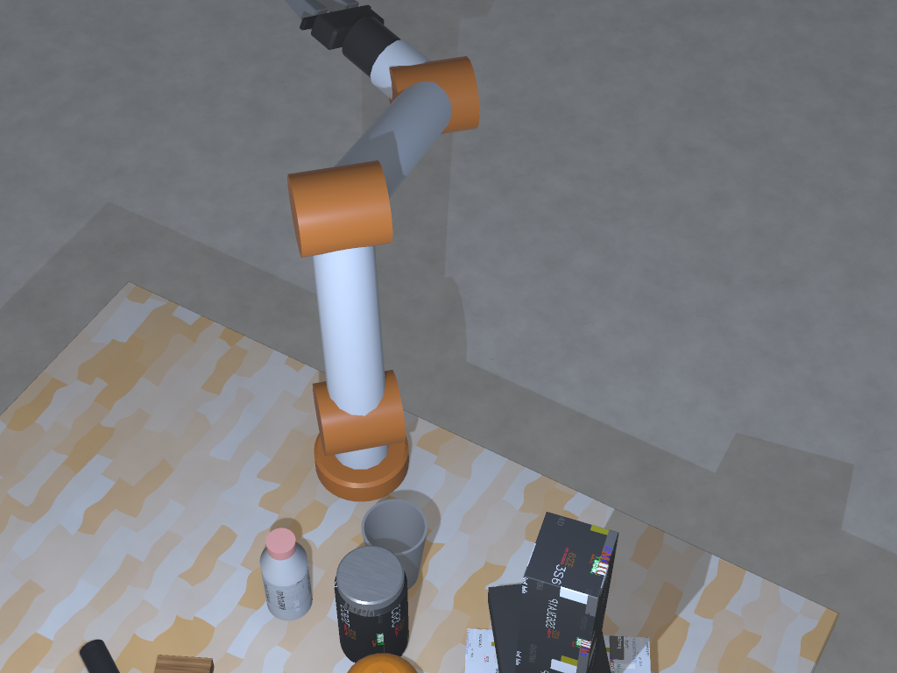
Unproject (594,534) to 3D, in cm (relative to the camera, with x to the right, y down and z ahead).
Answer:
(12.9, 17.4, 130.9)

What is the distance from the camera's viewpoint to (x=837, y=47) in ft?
10.346

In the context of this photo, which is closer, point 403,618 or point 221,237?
point 403,618

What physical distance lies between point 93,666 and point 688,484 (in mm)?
1203

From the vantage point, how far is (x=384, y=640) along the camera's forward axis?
4.871 feet

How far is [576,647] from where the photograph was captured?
4.405ft

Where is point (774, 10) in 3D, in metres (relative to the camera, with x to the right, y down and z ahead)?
(0.712, -0.712, 3.234)

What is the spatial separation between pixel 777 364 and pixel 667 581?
1077mm

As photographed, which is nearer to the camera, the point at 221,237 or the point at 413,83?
the point at 413,83

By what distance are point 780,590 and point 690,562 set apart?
0.324 feet

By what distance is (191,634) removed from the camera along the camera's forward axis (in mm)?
1556

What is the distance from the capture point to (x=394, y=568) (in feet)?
4.772

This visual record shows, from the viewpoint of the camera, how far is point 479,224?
281.3 centimetres

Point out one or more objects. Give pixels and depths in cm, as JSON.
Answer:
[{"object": "bottle", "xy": [286, 576], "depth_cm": 150.1}, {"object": "box", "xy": [565, 597], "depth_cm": 128.4}]

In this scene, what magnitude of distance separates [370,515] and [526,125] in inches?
62.39

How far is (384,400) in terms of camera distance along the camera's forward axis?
5.200 feet

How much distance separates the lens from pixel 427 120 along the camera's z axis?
1.568 m

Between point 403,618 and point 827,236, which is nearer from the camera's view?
point 403,618
